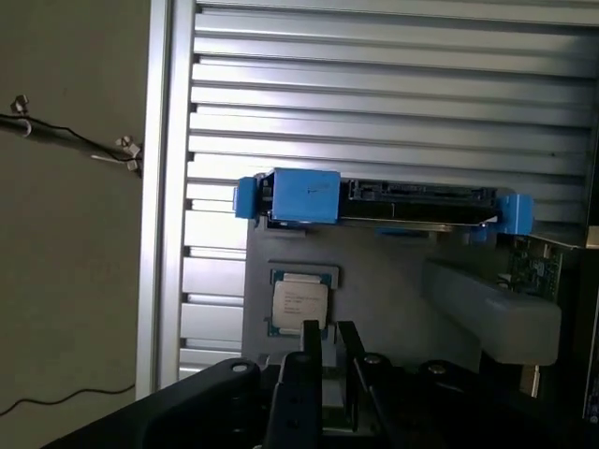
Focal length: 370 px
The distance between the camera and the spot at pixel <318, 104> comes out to 29.9 cm.
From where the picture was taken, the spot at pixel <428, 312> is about 29.7 cm away.
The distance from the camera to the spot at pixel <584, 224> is 28.5 cm.
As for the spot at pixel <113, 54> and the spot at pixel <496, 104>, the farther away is the spot at pixel <113, 54>.
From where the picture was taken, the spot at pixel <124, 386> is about 115.3 cm away.
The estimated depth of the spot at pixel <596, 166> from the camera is 27.7 cm.
